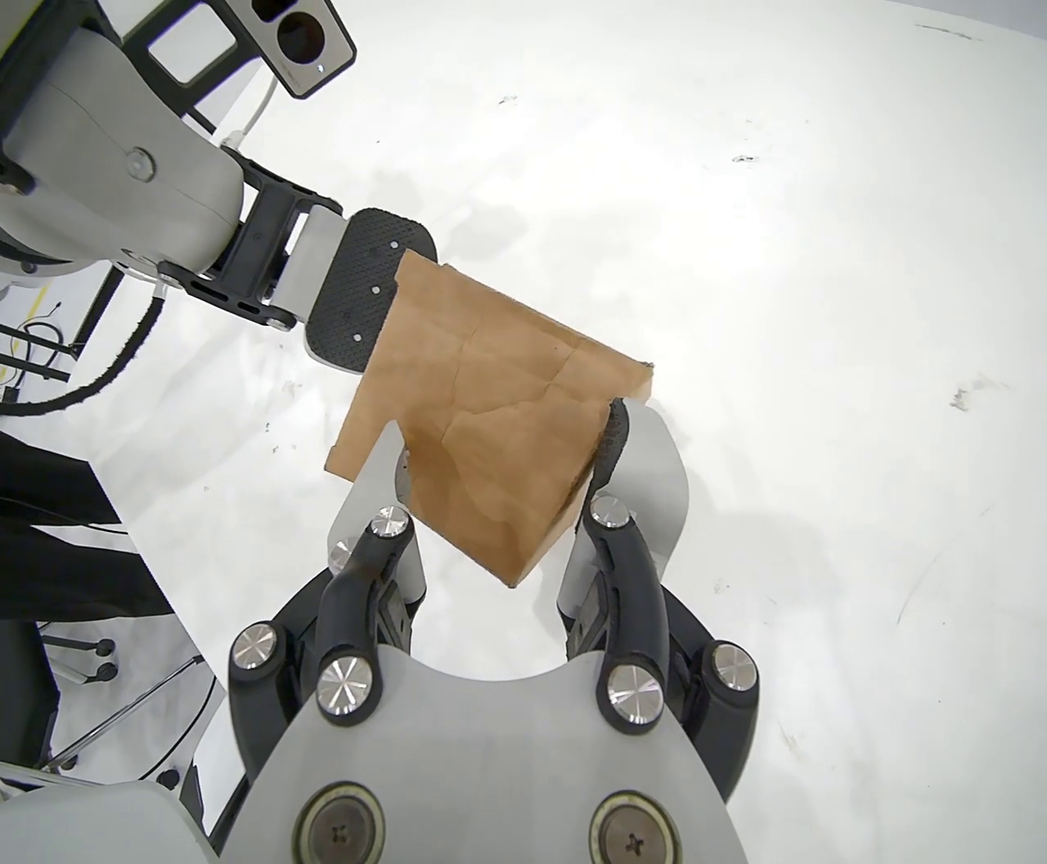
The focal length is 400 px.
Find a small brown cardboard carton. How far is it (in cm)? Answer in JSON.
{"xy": [492, 394], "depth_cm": 11.6}
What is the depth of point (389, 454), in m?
0.109
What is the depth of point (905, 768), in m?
0.130
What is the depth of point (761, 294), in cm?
18.7
